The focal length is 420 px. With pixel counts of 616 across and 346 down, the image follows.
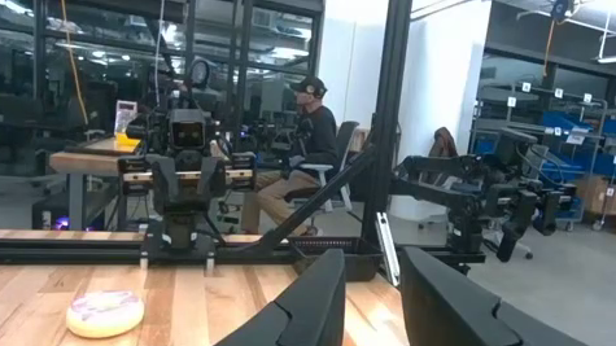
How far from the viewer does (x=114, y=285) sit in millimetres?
634

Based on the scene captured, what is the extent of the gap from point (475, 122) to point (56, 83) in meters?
4.534

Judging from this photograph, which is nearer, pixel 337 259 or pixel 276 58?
pixel 337 259

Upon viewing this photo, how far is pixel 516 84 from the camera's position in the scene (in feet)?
16.153

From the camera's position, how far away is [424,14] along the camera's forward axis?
4.298m

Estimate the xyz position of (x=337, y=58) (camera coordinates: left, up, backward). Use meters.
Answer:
(-0.336, 1.246, -4.654)

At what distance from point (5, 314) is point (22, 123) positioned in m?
4.626

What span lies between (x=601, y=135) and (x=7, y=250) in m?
5.993

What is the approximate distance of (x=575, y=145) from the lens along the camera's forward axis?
5026 millimetres

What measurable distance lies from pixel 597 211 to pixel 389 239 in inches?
223.23

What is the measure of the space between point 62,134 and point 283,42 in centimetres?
247.3

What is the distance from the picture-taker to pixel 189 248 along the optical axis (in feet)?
2.442

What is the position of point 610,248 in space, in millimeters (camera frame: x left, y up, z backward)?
(-3540, -877, -4601)

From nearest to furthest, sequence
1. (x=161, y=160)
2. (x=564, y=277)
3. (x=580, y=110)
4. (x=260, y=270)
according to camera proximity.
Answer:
(x=161, y=160) < (x=260, y=270) < (x=564, y=277) < (x=580, y=110)

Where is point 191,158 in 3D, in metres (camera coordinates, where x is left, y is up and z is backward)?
(0.163, 0.019, -0.605)

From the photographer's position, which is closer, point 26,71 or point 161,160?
point 161,160

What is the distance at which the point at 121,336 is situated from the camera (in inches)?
19.58

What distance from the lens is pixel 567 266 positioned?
375.1 cm

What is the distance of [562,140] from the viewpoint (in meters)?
4.995

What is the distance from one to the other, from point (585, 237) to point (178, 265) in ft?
18.309

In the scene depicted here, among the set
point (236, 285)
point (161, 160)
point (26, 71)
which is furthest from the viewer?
point (26, 71)

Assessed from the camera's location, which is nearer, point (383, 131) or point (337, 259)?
point (337, 259)

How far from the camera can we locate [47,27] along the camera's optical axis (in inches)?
171.03
